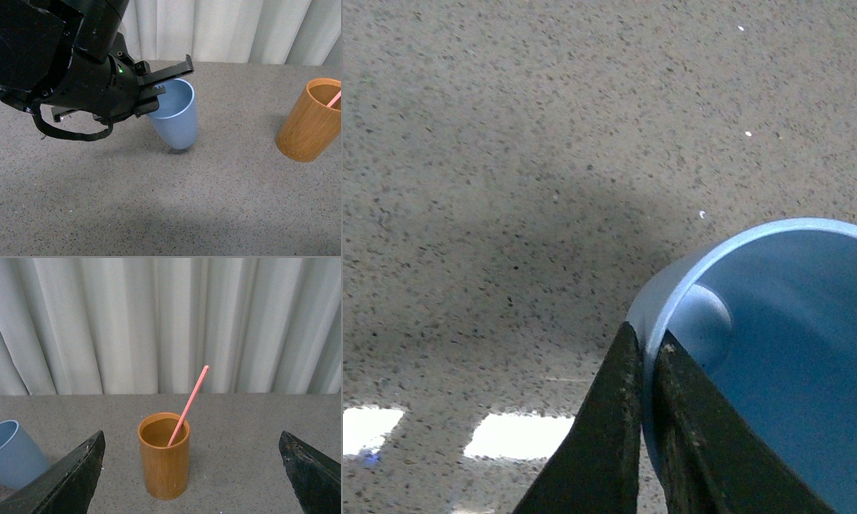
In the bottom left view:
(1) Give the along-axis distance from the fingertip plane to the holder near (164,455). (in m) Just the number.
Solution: 0.140
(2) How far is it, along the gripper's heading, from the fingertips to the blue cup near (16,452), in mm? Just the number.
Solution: 152
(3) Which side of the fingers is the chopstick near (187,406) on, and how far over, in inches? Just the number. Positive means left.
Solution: -0.7
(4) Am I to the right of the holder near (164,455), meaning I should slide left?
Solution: yes
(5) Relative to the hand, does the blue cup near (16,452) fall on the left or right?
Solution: left
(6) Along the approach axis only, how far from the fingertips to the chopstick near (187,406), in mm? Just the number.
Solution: 196
